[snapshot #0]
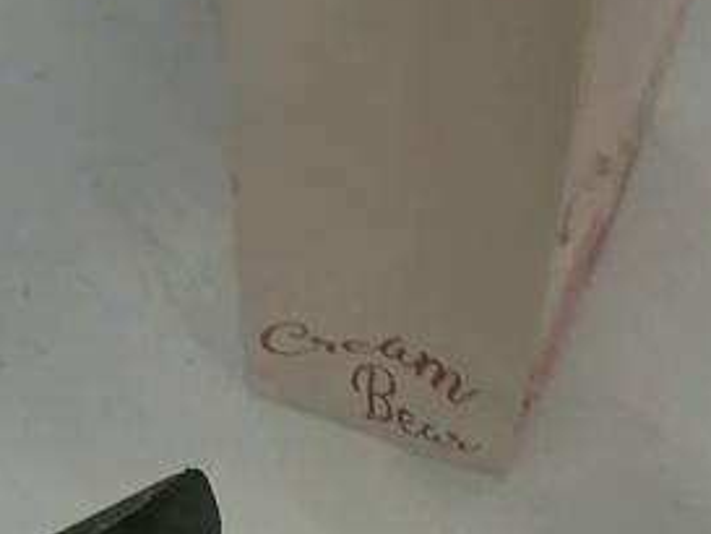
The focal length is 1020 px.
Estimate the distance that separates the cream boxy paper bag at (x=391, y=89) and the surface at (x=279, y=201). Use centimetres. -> 7.9 centimetres
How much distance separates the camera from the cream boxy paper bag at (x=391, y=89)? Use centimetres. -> 25.2 centimetres
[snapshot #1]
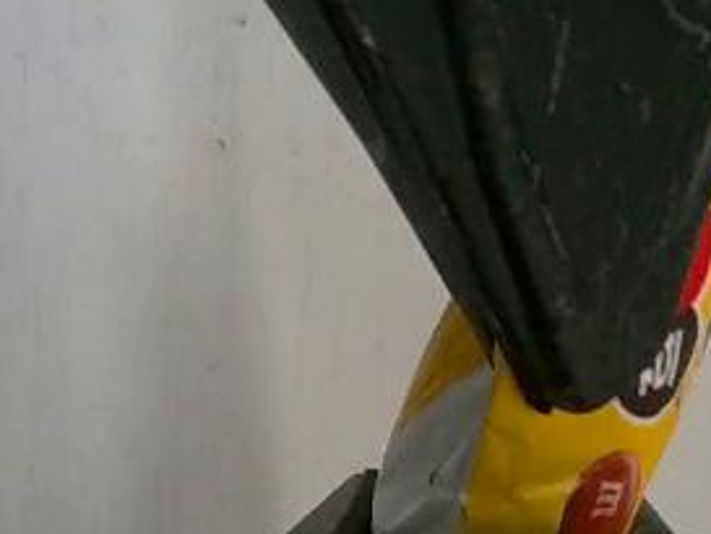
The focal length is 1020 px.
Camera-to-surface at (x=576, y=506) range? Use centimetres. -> 10.1 centimetres
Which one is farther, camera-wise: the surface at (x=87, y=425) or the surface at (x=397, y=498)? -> The surface at (x=87, y=425)
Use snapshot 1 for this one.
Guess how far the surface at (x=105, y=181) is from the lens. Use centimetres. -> 25.6 centimetres
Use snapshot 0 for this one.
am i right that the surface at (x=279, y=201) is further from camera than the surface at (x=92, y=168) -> No
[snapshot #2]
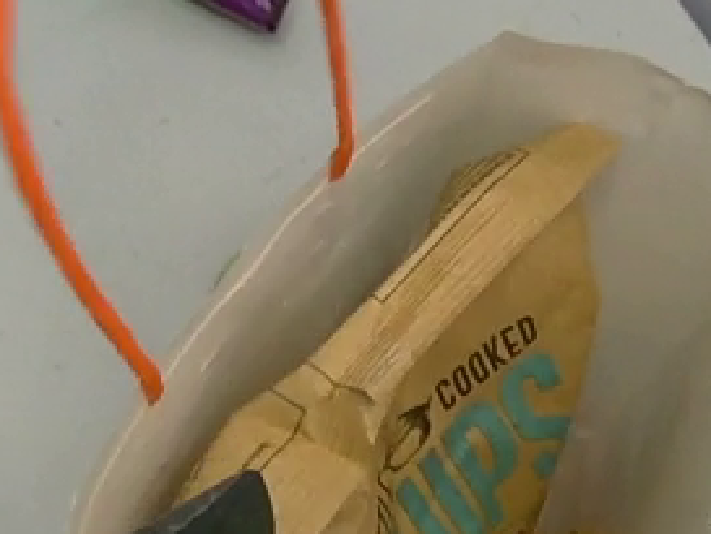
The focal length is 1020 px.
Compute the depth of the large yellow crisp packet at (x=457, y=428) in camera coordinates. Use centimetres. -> 30.3 centimetres
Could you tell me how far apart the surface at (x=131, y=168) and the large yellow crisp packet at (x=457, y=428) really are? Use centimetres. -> 31.7 centimetres
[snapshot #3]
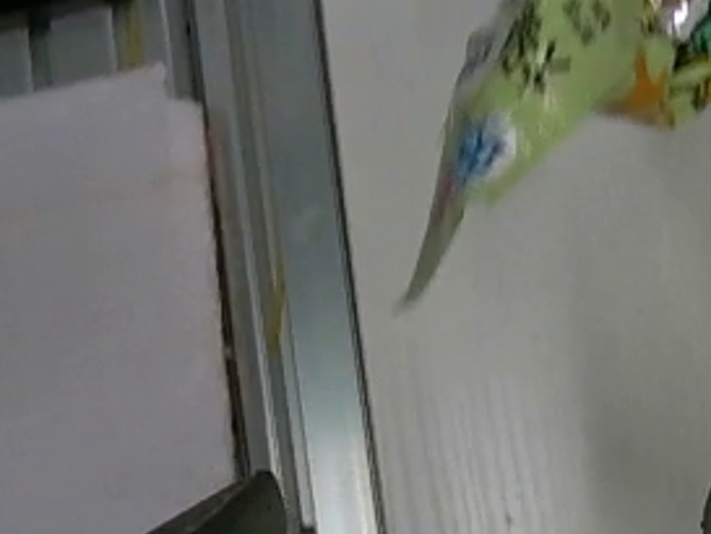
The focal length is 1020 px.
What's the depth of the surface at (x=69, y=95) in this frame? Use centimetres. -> 34.8 centimetres
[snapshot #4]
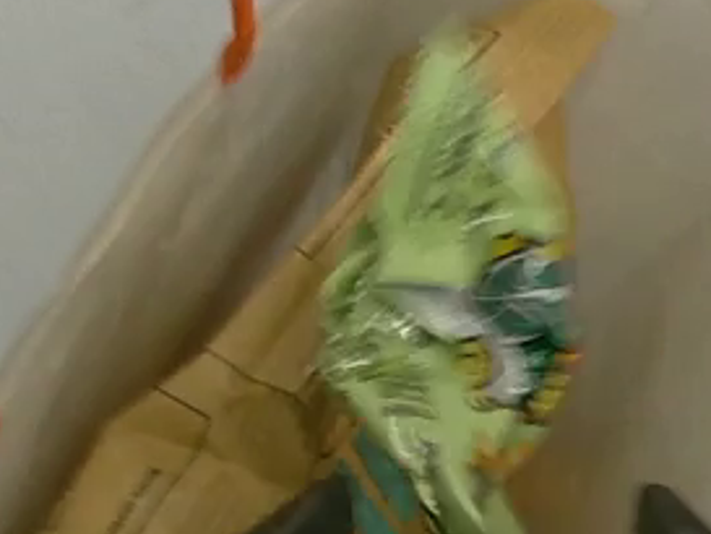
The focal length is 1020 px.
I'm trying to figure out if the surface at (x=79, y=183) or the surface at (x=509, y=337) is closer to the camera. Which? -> The surface at (x=509, y=337)
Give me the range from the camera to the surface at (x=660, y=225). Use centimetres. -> 29.9 centimetres
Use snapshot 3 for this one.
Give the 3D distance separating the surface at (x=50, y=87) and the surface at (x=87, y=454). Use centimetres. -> 11.8 centimetres
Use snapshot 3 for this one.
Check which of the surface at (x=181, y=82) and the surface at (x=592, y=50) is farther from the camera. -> The surface at (x=181, y=82)
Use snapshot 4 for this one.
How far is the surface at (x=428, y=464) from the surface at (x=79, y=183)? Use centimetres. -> 30.4 centimetres
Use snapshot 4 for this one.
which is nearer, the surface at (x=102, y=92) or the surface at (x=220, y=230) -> The surface at (x=220, y=230)
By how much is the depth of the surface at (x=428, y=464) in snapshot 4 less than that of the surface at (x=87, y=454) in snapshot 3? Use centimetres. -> 14.3 centimetres
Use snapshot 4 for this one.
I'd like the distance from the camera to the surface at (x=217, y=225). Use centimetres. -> 19.8 centimetres
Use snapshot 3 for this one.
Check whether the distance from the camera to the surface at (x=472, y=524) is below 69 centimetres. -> Yes
